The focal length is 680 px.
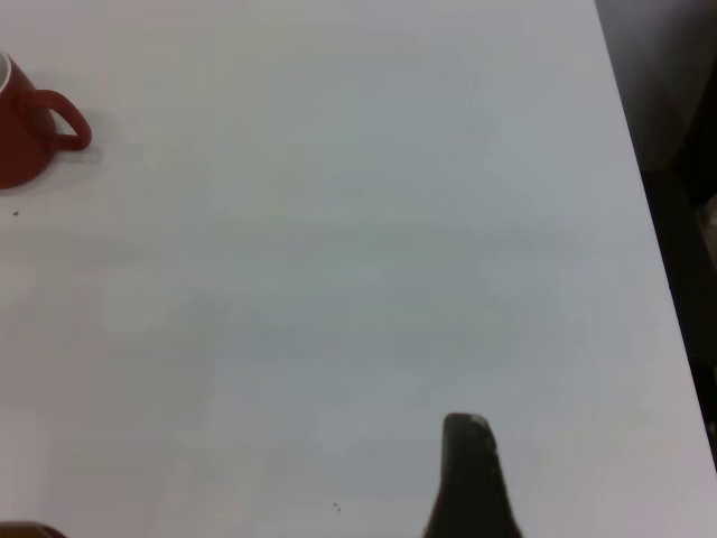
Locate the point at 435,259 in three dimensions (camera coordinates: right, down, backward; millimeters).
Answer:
(66, -12, -539)

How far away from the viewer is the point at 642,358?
498 millimetres

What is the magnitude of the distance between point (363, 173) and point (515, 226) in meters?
0.135

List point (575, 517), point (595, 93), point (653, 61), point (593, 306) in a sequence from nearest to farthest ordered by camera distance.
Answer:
point (575, 517) < point (593, 306) < point (595, 93) < point (653, 61)

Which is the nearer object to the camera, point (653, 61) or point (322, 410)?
point (322, 410)

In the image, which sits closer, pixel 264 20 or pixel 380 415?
pixel 380 415

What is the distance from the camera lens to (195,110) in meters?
0.617

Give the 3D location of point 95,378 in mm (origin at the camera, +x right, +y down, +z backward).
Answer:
(-184, 74, -494)

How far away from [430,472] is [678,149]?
0.656m

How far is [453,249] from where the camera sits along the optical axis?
0.544 m

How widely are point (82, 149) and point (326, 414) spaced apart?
1.044 ft

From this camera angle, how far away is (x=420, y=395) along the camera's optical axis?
1.592 feet

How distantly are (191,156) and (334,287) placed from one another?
180mm

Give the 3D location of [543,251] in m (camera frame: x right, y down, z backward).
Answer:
(0.152, -0.018, -0.542)

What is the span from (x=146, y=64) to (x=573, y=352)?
46.0 cm

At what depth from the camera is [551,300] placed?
0.521 metres

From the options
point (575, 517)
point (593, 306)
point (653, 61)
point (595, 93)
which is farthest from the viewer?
point (653, 61)

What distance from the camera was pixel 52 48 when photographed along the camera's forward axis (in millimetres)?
655

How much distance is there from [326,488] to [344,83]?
36.5 centimetres

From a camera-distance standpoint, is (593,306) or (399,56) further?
(399,56)

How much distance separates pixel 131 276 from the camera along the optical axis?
534 millimetres

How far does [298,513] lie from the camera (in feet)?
1.467

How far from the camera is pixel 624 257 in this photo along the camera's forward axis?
539 mm
